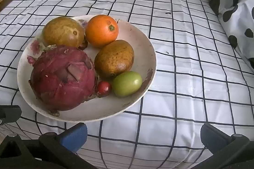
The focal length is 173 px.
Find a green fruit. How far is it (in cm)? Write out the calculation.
Position in the image: (127, 83)
Edges: (111, 90), (141, 77)
Span in pixels = √((141 − 111)² + (90 − 77)²) = 33 px
Physical span ≈ 4.0 cm
Depth = focal length × physical span / span in pixels = 173 × 4.0 / 33 = 21.0 cm
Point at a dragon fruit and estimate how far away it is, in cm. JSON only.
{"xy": [63, 77], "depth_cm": 15.4}
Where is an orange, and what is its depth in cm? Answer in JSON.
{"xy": [101, 31], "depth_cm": 23.6}
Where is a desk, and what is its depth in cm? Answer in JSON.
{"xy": [193, 70], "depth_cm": 27.4}
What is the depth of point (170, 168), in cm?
23.7
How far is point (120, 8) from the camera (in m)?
0.364
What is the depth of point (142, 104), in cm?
22.6
